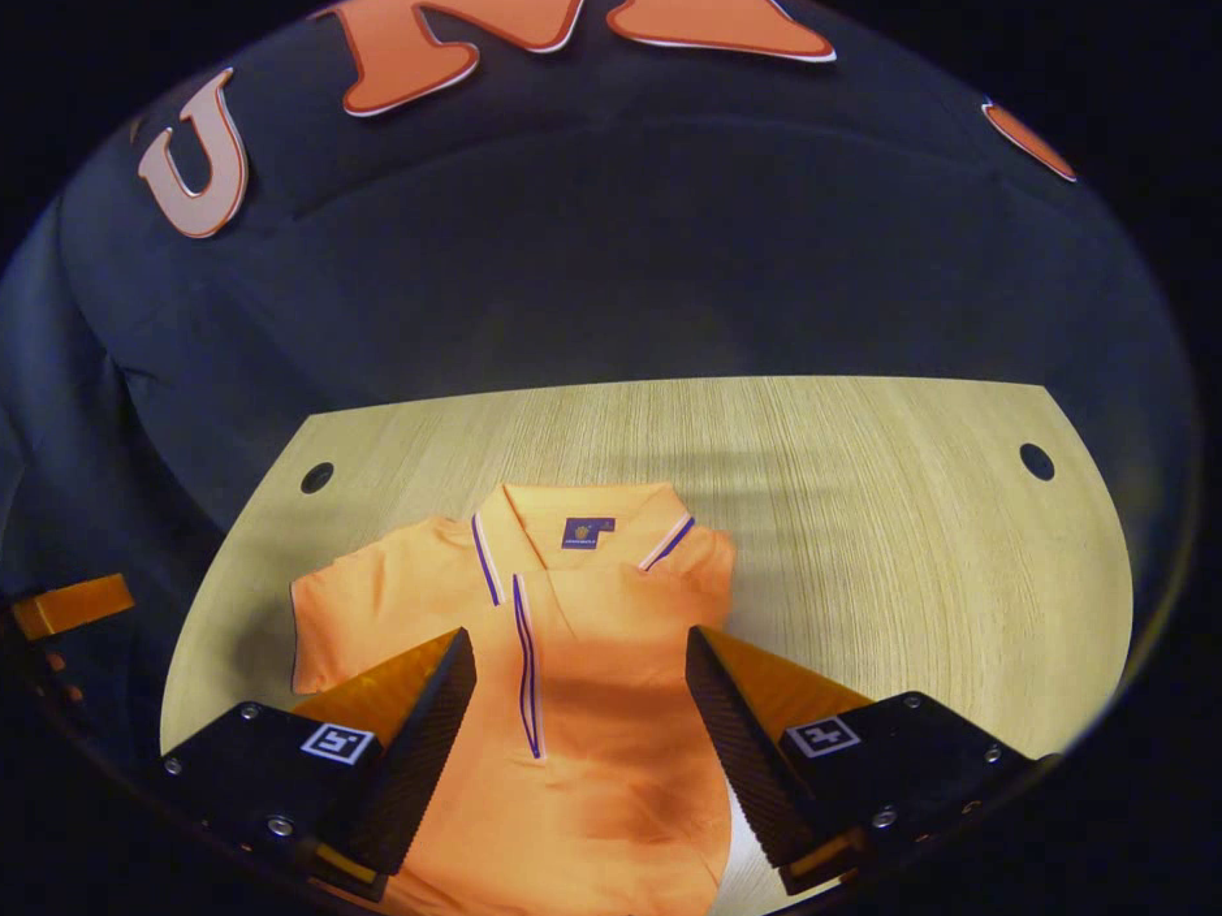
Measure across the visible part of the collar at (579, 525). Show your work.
Physical span ≈ 16.2 cm
Opposite edges: (477, 550), (681, 502)
Apparent span = √((681 − 477)² + (550 − 502)²) = 210 px
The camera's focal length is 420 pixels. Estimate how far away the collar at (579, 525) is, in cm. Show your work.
Depth = focal length × physical span ÷ apparent span = 420 × 16.2 ÷ 210 = 32.4 cm
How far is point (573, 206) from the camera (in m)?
0.266
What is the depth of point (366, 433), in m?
0.495
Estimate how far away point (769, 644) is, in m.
0.220
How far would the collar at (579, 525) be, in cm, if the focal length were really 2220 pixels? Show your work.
Depth = focal length × physical span ÷ apparent span = 2220 × 16.2 ÷ 210 = 171.3 cm
